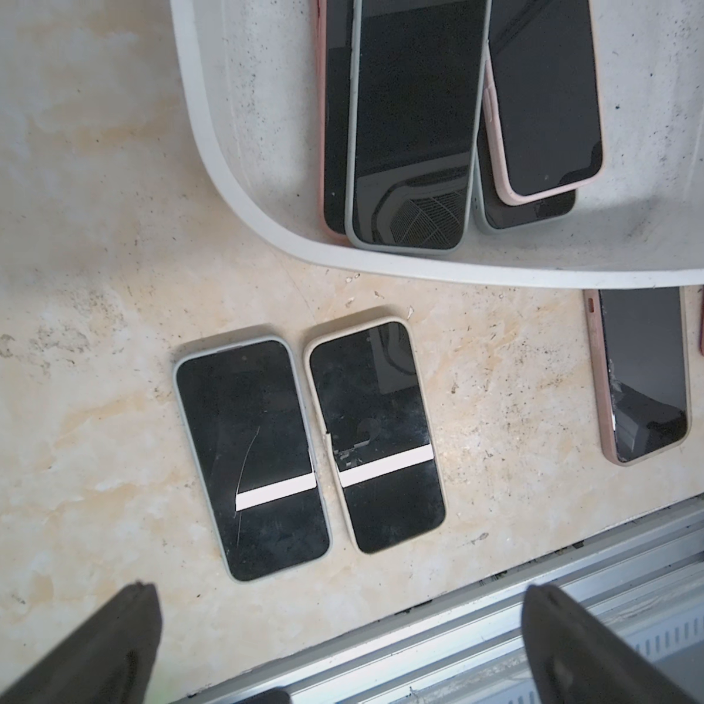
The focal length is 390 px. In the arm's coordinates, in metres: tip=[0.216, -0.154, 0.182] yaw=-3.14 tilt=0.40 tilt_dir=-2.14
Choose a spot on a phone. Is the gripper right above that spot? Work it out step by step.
Phone: at (239, 382)
Where the gripper would land: (269, 418)
Offset right in the picture: about -0.018 m
Offset up in the picture: about 0.022 m
Picture right, in the arm's axes = (cos(yaw), sin(yaw)) = (cos(-3.14), sin(-3.14)) = (-1.000, -0.002)
Picture up, in the arm's axes = (-sin(yaw), cos(yaw)) = (0.002, -1.000)
Move = offset right * picture right + offset up * picture up = -0.018 * (-1.000, -0.002) + 0.022 * (0.002, -1.000) = (0.018, -0.022) m
Target = tip + move = (0.216, -0.154) + (0.018, -0.022) = (0.234, -0.176) m
Distance to move = sqrt(0.018^2 + (-0.022)^2) = 0.028 m
Lined up (within 0.02 m)? 0.028 >= 0.02, so no
